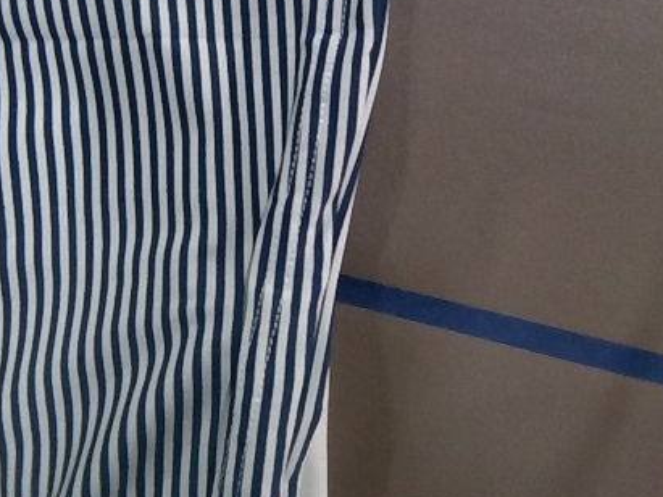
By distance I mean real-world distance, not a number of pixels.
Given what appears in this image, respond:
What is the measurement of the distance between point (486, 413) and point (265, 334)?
8.0cm

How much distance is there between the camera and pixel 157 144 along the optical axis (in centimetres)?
25.7

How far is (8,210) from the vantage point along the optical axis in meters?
0.27

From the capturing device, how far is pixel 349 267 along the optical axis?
0.26 metres

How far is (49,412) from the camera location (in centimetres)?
26.4

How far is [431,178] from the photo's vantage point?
0.25 metres

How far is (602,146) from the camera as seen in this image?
0.812 feet

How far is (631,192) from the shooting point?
9.76 inches

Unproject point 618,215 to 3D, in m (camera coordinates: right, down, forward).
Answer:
(0.095, -0.011, 0.249)

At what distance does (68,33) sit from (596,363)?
213 millimetres

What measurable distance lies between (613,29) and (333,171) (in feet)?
0.34

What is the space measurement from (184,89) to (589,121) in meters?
0.14

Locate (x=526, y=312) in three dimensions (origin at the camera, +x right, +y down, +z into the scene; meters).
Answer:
(0.065, 0.021, 0.253)

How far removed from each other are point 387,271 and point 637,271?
0.08m

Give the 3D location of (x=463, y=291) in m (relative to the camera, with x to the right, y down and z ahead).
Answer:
(0.045, 0.014, 0.254)

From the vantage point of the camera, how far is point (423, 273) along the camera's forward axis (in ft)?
0.83

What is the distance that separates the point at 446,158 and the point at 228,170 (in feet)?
0.24

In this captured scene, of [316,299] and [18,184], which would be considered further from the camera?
[18,184]

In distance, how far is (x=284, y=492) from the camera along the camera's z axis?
24.8 centimetres
